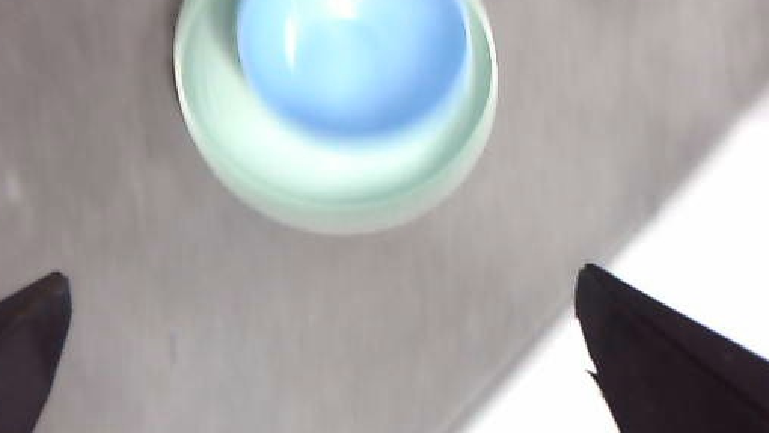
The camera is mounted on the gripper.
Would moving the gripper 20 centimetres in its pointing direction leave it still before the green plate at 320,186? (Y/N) Y
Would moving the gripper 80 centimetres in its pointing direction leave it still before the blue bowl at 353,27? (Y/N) N
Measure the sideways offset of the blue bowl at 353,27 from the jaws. 1.6 centimetres right
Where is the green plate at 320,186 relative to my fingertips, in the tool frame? 0.5 centimetres left; 11.3 centimetres down; 27.6 centimetres forward
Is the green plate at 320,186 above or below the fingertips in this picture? above
